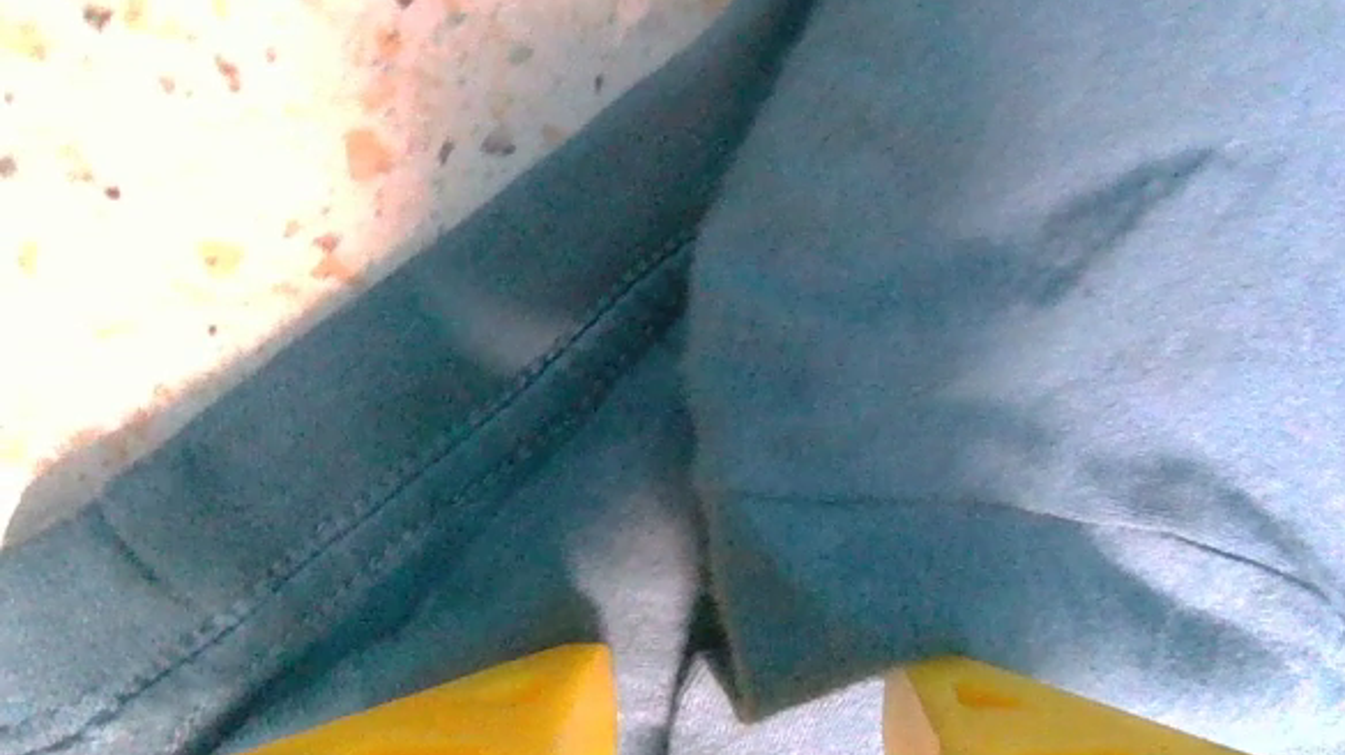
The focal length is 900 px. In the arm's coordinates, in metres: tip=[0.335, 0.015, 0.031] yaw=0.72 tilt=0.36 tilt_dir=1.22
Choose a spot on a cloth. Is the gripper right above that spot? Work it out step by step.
Cloth: pixel (1083, 182)
Going straight down, the gripper lands at: (725, 648)
Error right in the image ≈ 0.047 m
Error up in the image ≈ 0.049 m
Image right, in the arm's axes = (cos(yaw), sin(yaw)) = (cos(0.72), sin(0.72)) = (0.752, 0.659)
Image up, in the arm's axes = (-sin(yaw), cos(yaw)) = (-0.659, 0.752)
Move = error right × image right + error up × image up = 0.047 × (0.752, 0.659) + 0.049 × (-0.659, 0.752) = (0.003, 0.068) m
Target = tip + move = (0.335, 0.015) + (0.003, 0.068) = (0.338, 0.083) m
Distance to move = √(0.003² + 0.068²) = 0.068 m
Lined up (within 0.02 m)? 0.068 ≥ 0.02, so no
